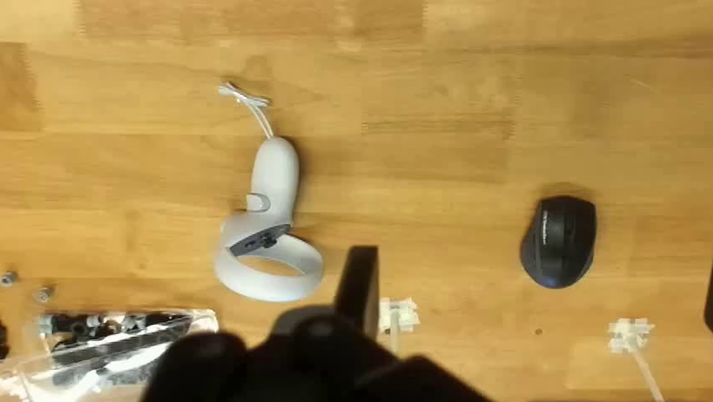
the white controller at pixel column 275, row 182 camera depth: 547 millimetres.
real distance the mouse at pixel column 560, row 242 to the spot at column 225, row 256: 299 millimetres.
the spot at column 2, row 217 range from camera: 616 millimetres.
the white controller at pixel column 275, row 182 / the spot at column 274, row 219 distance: 34 millimetres.
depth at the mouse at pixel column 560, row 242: 552 millimetres.
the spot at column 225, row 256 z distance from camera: 544 millimetres.
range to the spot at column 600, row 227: 574 millimetres.
